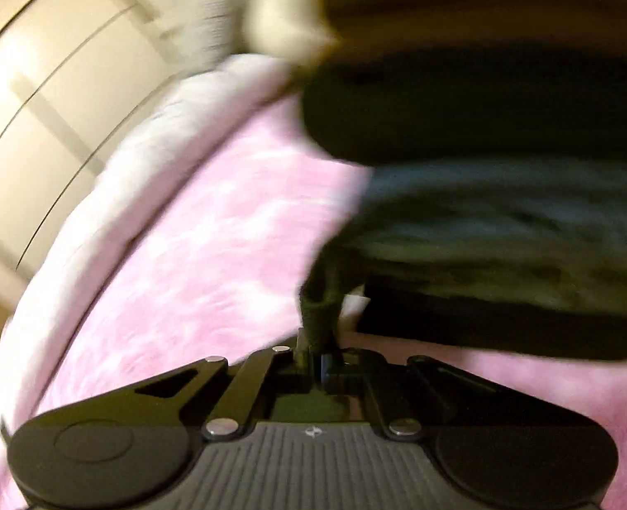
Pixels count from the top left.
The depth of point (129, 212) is 0.556 m.
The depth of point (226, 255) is 0.377 m.
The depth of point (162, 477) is 0.038 m.
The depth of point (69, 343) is 0.552 m.
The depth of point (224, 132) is 0.616 m.
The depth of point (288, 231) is 0.335 m.
